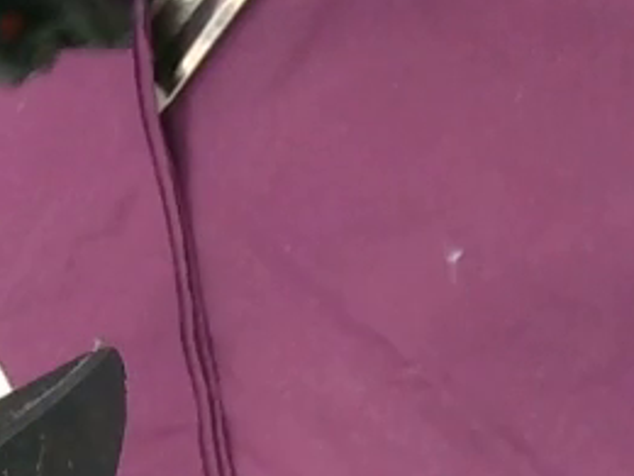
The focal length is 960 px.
Is the spot at (325, 162) set back farther from the camera than the spot at (132, 418)? Write 1 for yes and 0 for no.
Answer:
0
Could you estimate how far the spot at (293, 42) is from the camera?
Answer:
405 mm
Depth to the spot at (91, 142), please.
Answer:
464 mm
Depth reading at the spot at (315, 438)?
Answer:
436 mm
In this picture, how far from the camera is the spot at (223, 384)?
Answer:
455 mm
what is distance between the spot at (293, 42) and the spot at (315, 438)
Answer:
175 mm
